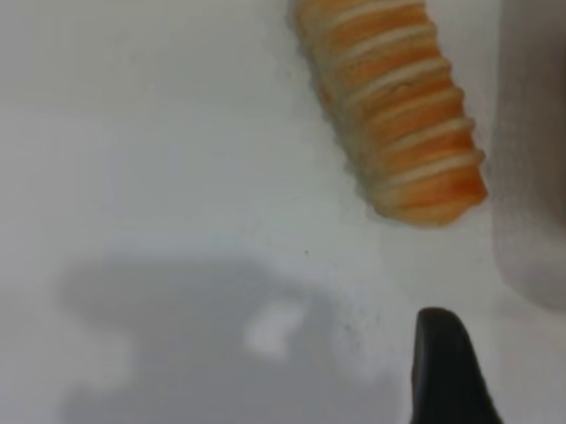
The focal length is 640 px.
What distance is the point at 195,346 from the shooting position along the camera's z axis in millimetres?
303

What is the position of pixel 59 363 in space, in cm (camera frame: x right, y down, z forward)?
(-9.9, 6.7, 29.3)

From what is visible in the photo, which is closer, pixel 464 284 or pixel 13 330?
pixel 13 330

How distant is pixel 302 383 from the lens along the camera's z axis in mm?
308

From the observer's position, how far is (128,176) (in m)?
0.312

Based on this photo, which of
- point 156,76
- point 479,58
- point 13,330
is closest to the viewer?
point 13,330

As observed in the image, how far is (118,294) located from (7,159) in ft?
0.264

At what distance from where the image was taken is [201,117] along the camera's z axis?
1.058 ft

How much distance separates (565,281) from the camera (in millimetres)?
339

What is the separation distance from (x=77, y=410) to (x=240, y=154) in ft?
0.457

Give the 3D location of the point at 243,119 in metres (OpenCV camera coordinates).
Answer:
(-0.020, -0.047, 0.326)

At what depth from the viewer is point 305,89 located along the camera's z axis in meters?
0.334

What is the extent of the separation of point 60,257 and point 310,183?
123 mm

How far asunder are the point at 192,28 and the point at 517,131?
0.182 m

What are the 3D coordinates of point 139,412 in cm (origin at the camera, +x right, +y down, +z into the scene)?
(-6.4, 9.0, 29.4)

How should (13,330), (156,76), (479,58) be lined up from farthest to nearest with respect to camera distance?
(479,58), (156,76), (13,330)

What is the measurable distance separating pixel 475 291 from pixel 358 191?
80mm

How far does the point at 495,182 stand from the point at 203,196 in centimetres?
15.6

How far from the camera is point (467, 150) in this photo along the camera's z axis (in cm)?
30.0

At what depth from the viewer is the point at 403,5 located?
310mm

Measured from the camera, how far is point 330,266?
1.050ft
